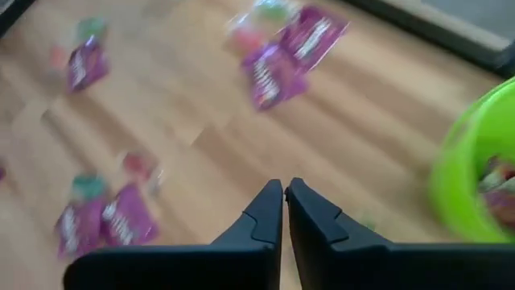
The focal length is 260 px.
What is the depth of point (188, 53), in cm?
38.8
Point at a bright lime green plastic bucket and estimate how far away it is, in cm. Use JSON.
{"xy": [469, 221], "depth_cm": 17.1}
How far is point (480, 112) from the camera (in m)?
0.173
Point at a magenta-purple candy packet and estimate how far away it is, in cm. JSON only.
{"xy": [88, 67], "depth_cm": 41.8}
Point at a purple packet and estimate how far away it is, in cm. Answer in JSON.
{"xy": [276, 76], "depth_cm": 33.6}
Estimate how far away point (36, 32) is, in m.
0.480
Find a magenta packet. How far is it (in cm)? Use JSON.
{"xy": [314, 31], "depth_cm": 34.0}
